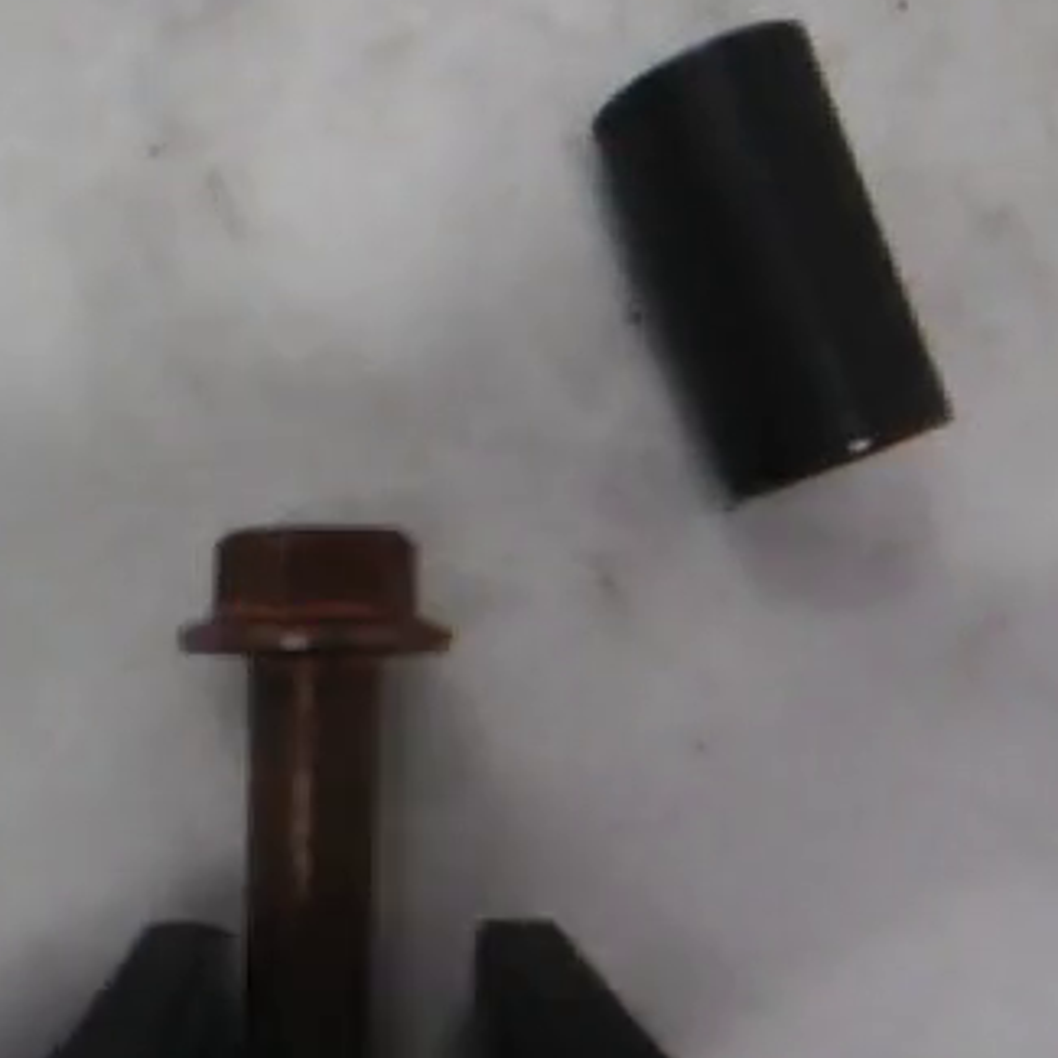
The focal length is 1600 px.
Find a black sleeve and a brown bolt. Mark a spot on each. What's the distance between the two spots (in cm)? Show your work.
Black sleeve: at (773, 258), depth ≈ 11.9 cm
Brown bolt: at (310, 841), depth ≈ 11.3 cm
Gap in the image plane ≈ 5.4 cm
Depth gap = 11.9 - 11.3 = 0.6 cm
Total distance = sqrt(gap in the image plane^2 + depth gap^2) = sqrt(5.4^2 + 0.6^2) = 5.4 cm
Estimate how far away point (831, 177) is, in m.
0.121
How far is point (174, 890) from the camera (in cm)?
12.4
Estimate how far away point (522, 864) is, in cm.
12.8
